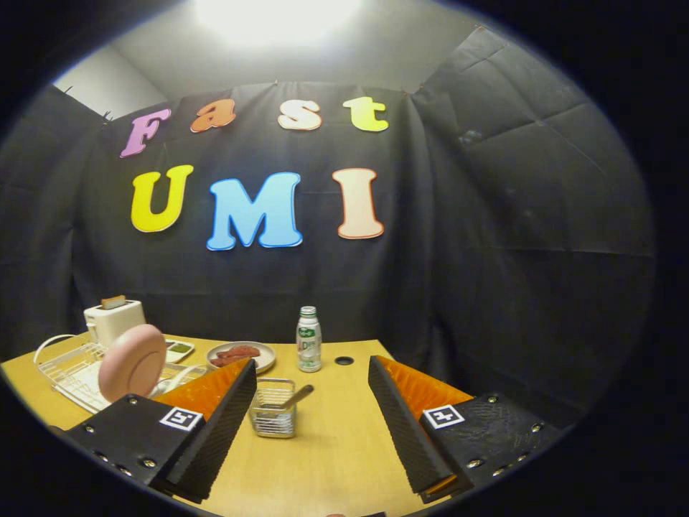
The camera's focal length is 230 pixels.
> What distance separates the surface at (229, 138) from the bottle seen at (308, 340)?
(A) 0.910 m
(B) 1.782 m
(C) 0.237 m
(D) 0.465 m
(A)
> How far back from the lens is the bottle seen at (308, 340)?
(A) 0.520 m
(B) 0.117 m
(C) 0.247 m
(A)
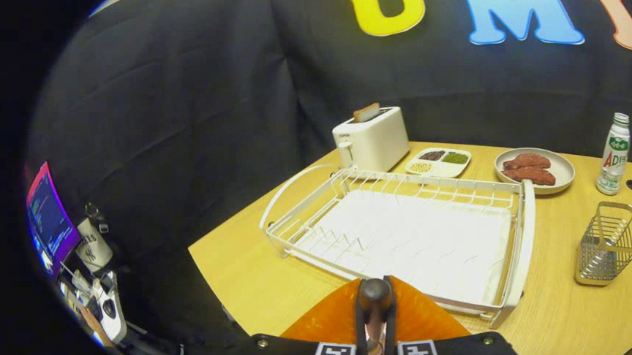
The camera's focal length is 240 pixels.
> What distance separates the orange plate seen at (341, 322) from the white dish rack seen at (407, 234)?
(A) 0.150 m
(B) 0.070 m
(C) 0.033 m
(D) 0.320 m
(D)
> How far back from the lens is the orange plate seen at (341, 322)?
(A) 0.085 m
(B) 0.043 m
(A)
